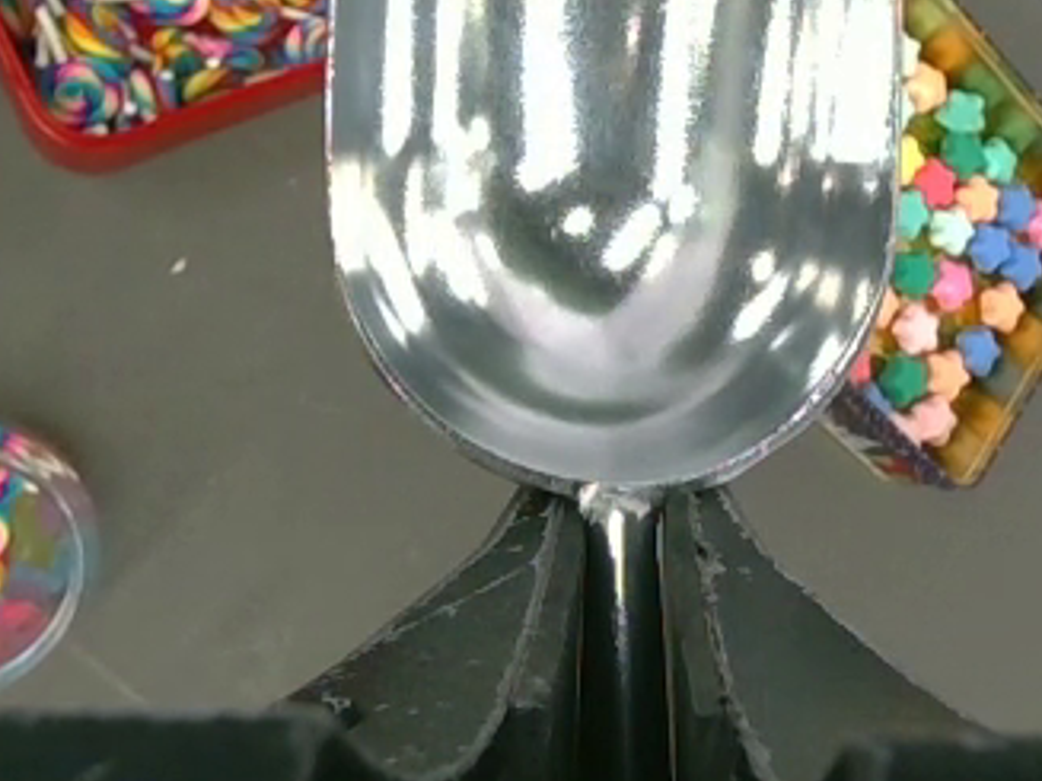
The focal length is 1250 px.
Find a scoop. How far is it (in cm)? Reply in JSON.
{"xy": [613, 119], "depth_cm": 12.2}
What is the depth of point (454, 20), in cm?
12.2
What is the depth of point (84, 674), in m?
0.429
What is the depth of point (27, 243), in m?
0.428
